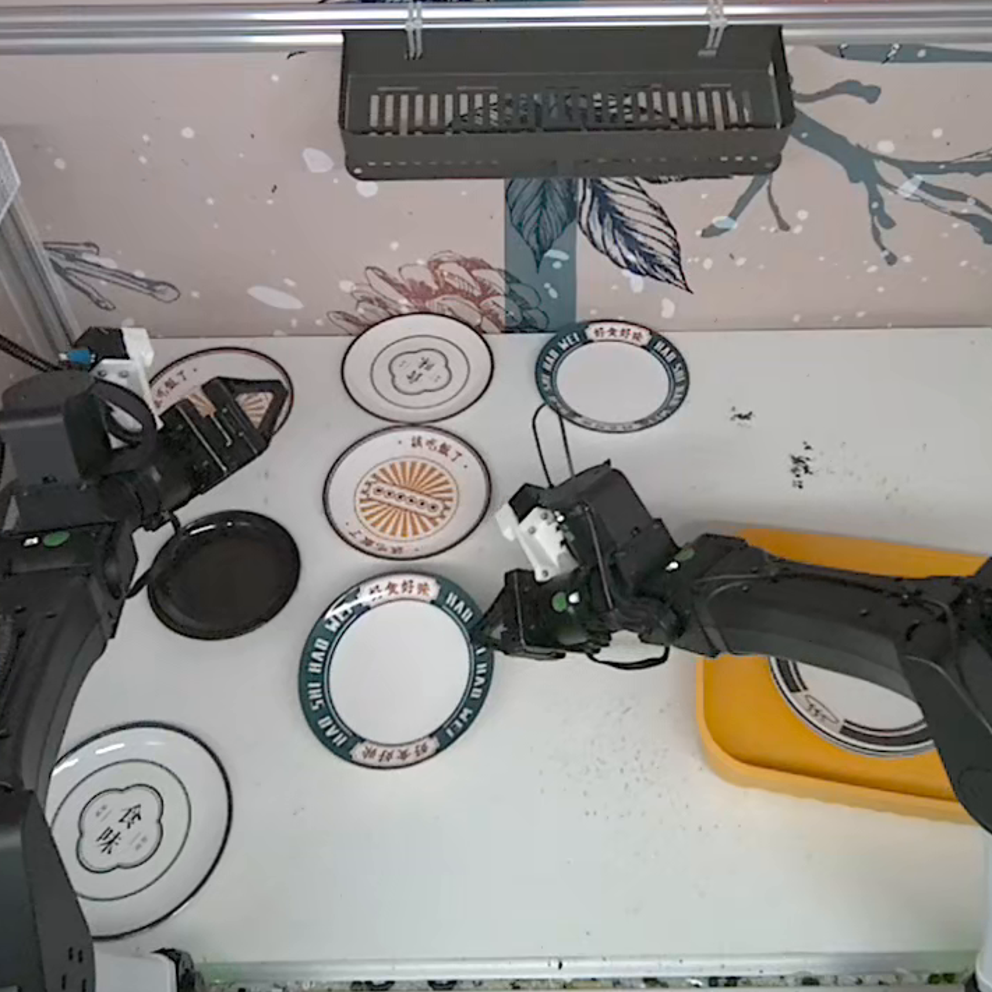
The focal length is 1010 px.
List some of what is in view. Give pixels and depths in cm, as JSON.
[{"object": "small black plate", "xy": [219, 578], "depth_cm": 100.3}, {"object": "dark green rim plate back", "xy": [610, 377], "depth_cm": 118.9}]
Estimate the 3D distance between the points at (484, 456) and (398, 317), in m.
0.234
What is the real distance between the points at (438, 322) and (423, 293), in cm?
4.0
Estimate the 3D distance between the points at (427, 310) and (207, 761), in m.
0.581
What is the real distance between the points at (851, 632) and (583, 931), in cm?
39.1
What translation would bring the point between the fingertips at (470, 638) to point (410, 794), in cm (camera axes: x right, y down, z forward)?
-5.1, 13.0, -2.5
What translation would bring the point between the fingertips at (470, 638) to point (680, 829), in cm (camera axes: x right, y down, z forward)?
17.9, 15.4, -4.2
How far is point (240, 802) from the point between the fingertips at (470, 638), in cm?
24.3
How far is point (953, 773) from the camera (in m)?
0.530
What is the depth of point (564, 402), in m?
1.150
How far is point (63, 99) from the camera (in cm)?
102.4
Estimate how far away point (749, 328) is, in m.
1.240
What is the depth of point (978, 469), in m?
1.103
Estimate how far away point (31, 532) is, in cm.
63.5
